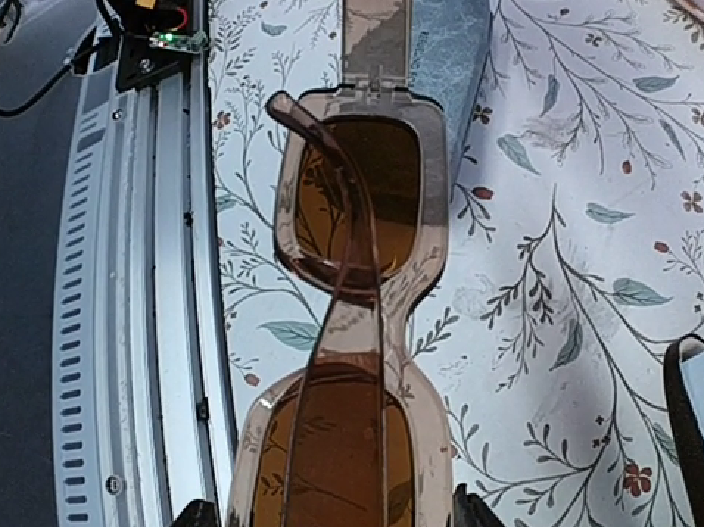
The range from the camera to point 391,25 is 116 mm.
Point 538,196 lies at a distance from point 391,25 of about 164 mm.
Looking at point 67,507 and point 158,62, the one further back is point 158,62.
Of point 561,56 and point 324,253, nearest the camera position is point 324,253.
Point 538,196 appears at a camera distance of 252 mm.
